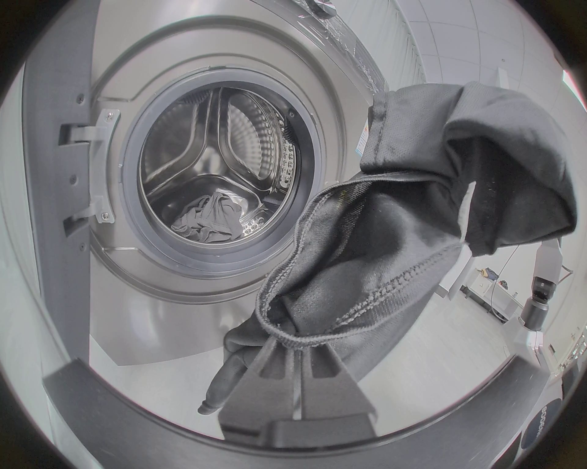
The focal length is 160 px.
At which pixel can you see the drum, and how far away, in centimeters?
(210,216), 36.5 centimeters

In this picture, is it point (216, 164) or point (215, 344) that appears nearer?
point (215, 344)

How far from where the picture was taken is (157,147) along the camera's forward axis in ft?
1.033

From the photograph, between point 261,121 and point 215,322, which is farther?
point 261,121

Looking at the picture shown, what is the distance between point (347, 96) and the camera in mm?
241

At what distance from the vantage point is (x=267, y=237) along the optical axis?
1.213 ft

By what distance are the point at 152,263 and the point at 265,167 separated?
48.8 cm

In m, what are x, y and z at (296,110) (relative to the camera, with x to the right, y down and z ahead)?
(0.004, -0.194, 0.211)

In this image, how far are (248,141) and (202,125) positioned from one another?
0.525 feet

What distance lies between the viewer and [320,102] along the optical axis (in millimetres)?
229

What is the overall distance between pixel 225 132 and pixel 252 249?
0.359 m

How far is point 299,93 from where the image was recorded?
20.1cm

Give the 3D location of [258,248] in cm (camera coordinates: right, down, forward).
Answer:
(-7.8, 3.2, 34.5)

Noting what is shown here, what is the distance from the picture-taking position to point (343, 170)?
1.139 ft

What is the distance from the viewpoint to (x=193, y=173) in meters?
0.400

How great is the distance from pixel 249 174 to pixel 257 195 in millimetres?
89

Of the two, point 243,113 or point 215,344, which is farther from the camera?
point 243,113

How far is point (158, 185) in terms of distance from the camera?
0.358 meters
